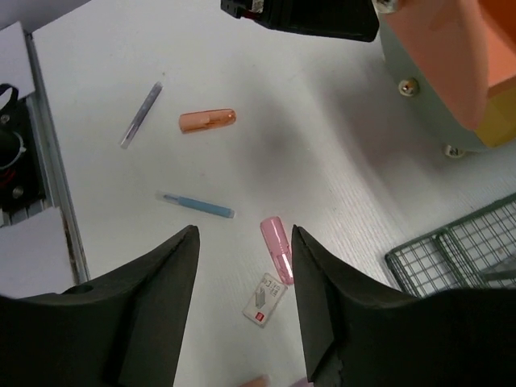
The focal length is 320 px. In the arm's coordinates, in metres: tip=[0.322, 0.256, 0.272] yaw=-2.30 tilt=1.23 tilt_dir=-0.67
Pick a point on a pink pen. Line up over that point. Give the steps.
Pink pen: pixel (272, 231)
Spot straight below the gripper: (288, 279)
Error right in the image ≈ -0.019 m
Error up in the image ≈ 0.058 m
Image right, in the arm's axes = (cos(yaw), sin(yaw)) = (cos(-2.30), sin(-2.30)) = (-0.666, -0.746)
Image up, in the arm's axes = (-sin(yaw), cos(yaw)) = (0.746, -0.666)
Move = error right × image right + error up × image up = -0.019 × (-0.666, -0.746) + 0.058 × (0.746, -0.666) = (0.056, -0.024) m
Goal = tip + move = (0.322, 0.256) + (0.056, -0.024) = (0.378, 0.232) m
Distance to move = √(0.056² + (-0.024)²) = 0.061 m
Lined up before the move (within 0.02 m)? 0.061 ≥ 0.02, so no
